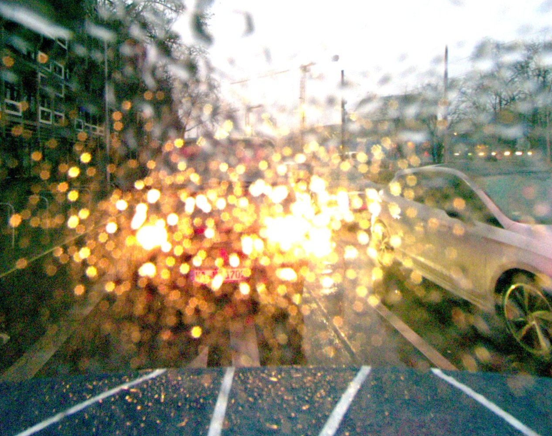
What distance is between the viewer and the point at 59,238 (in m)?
8.84

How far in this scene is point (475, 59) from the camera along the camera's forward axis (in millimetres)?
69610

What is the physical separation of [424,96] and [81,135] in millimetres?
59129

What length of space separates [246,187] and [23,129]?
2522 cm

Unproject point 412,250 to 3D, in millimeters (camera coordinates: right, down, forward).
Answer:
(1535, 341, 4891)

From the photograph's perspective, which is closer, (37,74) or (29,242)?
(29,242)

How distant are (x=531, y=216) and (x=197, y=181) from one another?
397 centimetres

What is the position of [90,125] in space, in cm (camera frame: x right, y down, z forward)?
(-2026, -1000, 4054)

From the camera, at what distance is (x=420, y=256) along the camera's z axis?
5.10m

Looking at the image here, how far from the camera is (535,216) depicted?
15.5ft

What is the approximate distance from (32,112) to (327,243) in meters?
27.0

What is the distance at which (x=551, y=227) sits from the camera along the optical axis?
471cm

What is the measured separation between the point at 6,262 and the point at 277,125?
6275 cm

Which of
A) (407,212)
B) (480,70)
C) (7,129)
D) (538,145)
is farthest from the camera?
(538,145)

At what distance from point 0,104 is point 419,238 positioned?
24.9 m

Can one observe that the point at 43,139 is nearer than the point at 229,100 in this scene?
Yes

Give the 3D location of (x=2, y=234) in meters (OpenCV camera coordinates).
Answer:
(-6.56, 0.39, 9.00)

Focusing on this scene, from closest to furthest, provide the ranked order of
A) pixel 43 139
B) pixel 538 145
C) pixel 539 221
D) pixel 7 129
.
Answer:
1. pixel 539 221
2. pixel 7 129
3. pixel 43 139
4. pixel 538 145

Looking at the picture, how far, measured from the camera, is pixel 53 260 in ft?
23.4

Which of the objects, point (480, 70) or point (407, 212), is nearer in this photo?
point (407, 212)

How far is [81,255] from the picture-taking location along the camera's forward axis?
739cm

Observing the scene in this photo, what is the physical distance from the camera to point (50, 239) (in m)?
8.64

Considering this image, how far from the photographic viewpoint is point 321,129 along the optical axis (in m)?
42.9
